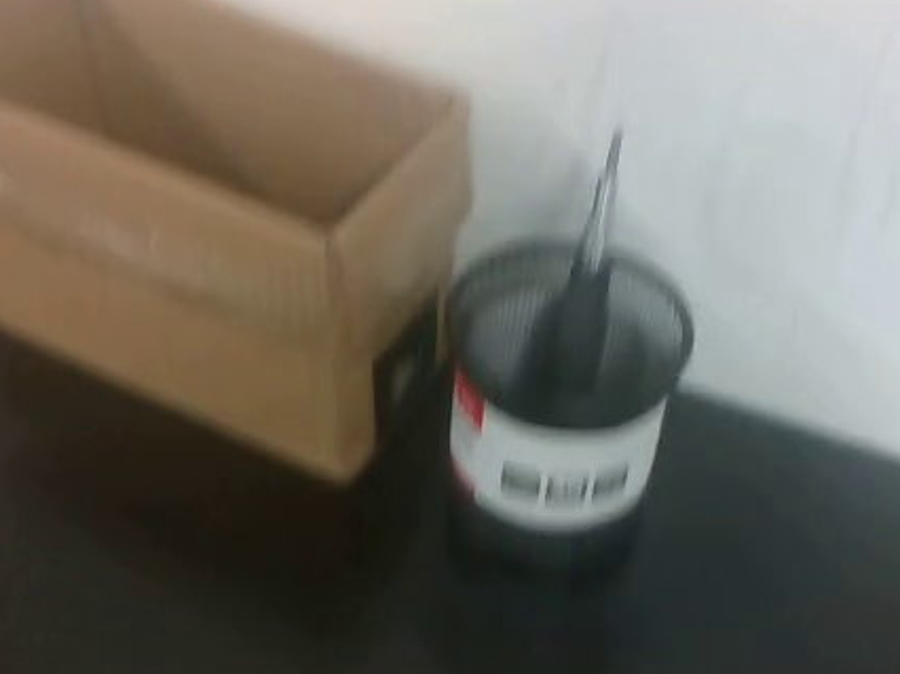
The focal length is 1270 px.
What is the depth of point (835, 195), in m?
0.53
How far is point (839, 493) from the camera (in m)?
0.62
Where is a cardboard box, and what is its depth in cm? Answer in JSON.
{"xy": [201, 203], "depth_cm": 48.6}
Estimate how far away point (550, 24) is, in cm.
53.2
